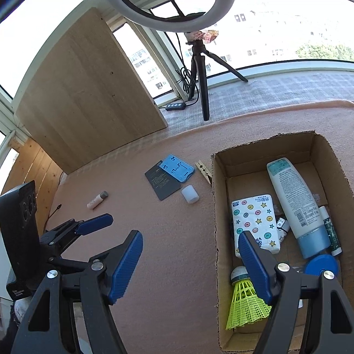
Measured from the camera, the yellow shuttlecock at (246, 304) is 12.3 cm away.
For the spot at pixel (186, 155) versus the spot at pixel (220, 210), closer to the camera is the spot at pixel (220, 210).
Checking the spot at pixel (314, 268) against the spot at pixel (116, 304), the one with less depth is the spot at pixel (314, 268).
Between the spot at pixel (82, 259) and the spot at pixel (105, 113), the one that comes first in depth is the spot at pixel (82, 259).
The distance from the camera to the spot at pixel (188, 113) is 43.2 cm.
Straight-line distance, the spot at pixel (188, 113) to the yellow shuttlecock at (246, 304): 43.3 cm.
